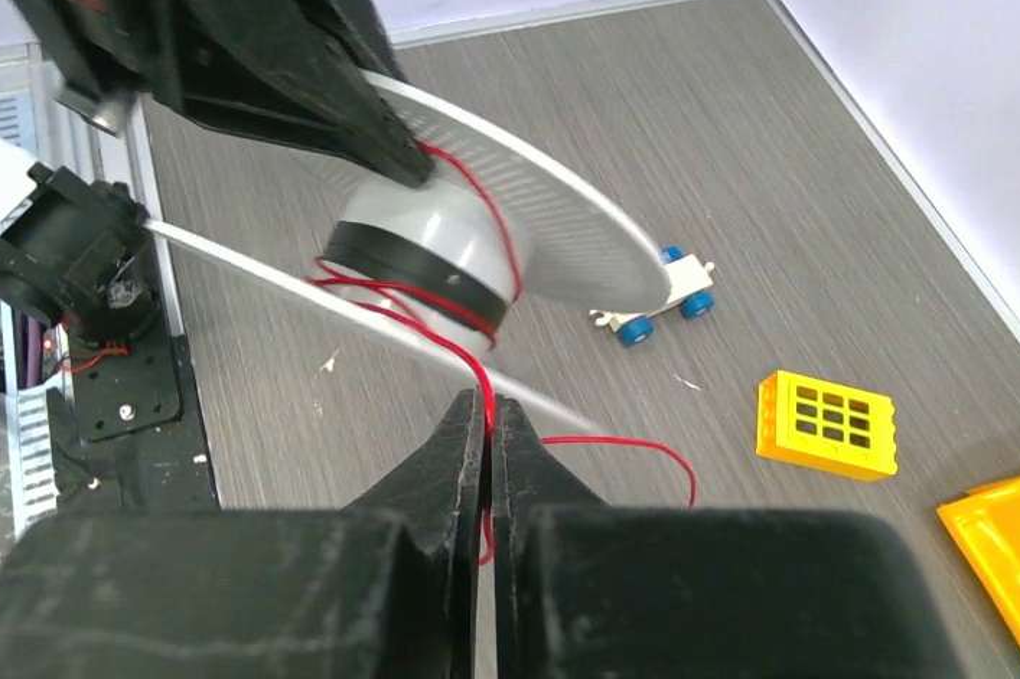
Scanning the photo from the right edge inward, does the yellow brick at x=825, y=423 show up earlier than the white perforated spool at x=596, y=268? -> Yes
With only the camera's flash as light, would the yellow brick at x=825, y=423 receive less flash light than the white perforated spool? -> Yes
Which side edge of the image, left or right, would the yellow brick at x=825, y=423 reach first if pushed sideways along the shortest route out? -> Right
Suppose both were swapped for identical balls at the same spots. Which ball would appear tinier, the yellow brick at x=825, y=423 or the white perforated spool? -> The yellow brick
